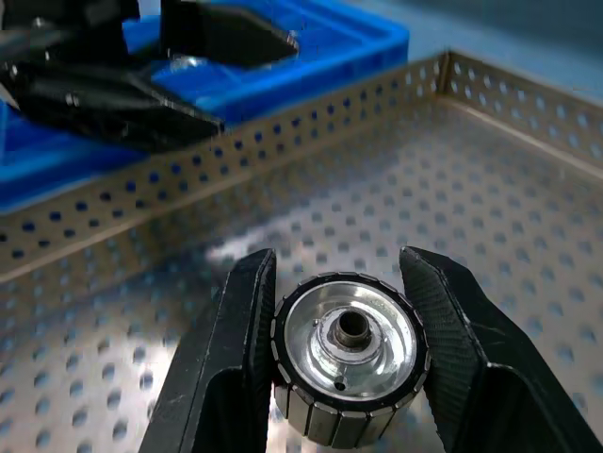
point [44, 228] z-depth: 21 cm
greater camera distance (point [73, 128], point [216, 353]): point [73, 128]
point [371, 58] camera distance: 26 cm
